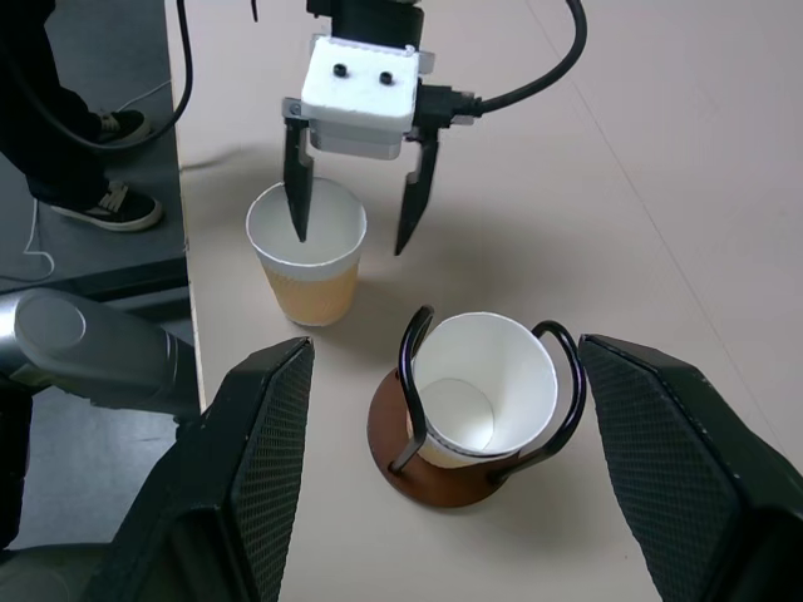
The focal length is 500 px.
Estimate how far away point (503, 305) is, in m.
0.382
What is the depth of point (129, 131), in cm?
123.1
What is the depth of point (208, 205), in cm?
39.7
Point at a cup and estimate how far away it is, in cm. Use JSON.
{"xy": [478, 381], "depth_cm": 31.9}
